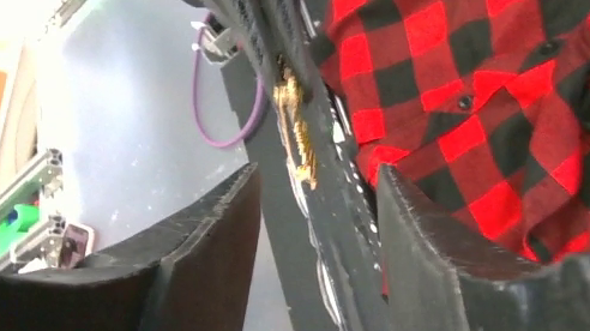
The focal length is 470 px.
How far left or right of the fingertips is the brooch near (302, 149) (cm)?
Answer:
0.5 centimeters left
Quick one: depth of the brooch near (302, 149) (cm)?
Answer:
approximately 14.9 centimeters
